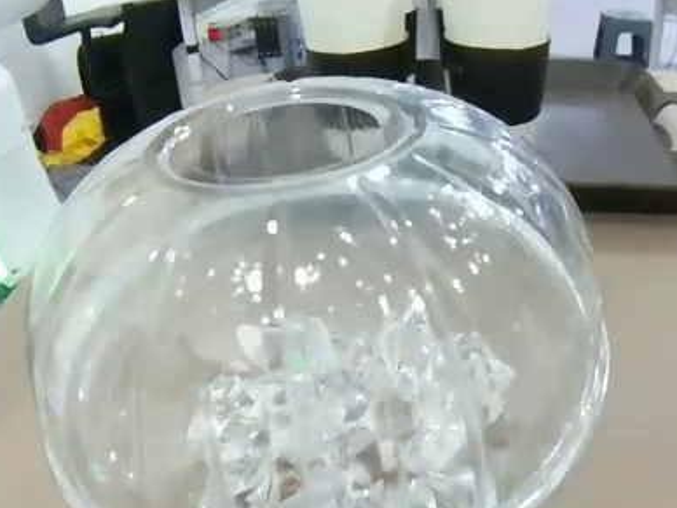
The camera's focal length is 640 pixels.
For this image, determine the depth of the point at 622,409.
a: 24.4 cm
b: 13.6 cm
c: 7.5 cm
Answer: a: 24.4 cm
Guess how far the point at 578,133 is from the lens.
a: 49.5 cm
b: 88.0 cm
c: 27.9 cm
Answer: a: 49.5 cm
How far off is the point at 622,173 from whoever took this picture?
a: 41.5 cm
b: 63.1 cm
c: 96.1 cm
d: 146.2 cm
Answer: a: 41.5 cm
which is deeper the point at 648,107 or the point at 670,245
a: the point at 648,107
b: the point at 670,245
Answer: a: the point at 648,107
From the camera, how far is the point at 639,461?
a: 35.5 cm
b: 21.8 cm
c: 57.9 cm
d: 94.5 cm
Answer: b: 21.8 cm
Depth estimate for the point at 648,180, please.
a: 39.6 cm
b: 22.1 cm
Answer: a: 39.6 cm
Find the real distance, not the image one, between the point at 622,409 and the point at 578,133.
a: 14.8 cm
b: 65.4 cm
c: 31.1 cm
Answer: c: 31.1 cm
